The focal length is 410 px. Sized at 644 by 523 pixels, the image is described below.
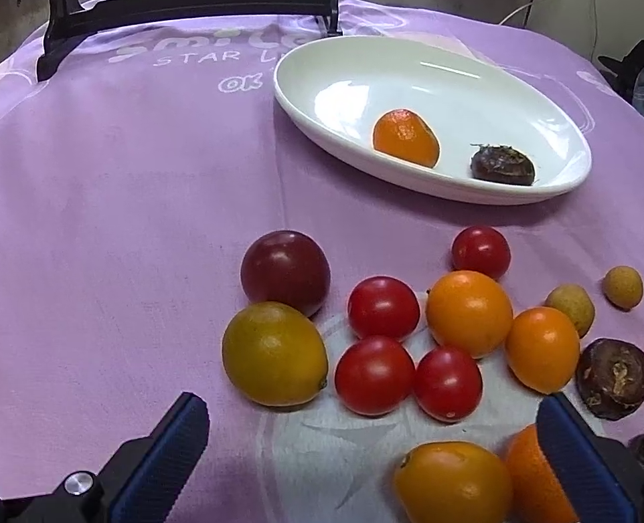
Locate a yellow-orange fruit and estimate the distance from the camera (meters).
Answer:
(453, 491), 0.109 meters

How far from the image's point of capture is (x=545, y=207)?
259 millimetres

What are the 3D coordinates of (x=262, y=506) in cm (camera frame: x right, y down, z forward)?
(-2.4, 8.7, 12.8)

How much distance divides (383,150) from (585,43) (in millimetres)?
1293

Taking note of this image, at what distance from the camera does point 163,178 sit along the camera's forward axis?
24.1cm

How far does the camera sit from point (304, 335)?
0.15 m

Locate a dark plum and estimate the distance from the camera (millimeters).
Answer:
(286, 273), 165 millimeters

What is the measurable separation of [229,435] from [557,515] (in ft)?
0.41

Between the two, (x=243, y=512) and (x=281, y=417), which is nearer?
(x=243, y=512)

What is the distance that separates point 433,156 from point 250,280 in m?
0.14

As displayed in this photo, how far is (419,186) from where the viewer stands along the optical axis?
0.728 ft

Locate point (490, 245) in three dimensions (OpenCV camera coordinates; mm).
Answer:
(84, -9, 194)

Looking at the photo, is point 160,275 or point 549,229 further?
point 549,229

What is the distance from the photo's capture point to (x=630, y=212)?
0.879 feet

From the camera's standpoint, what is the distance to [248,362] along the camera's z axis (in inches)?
5.47

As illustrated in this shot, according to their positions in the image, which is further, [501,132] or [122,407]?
[501,132]

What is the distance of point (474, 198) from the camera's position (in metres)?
0.22

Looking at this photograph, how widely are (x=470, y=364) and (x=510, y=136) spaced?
24.6 centimetres

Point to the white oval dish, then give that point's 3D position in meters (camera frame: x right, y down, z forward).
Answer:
(351, 79), at (0.023, -0.163, 0.341)

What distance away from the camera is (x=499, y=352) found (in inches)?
7.04
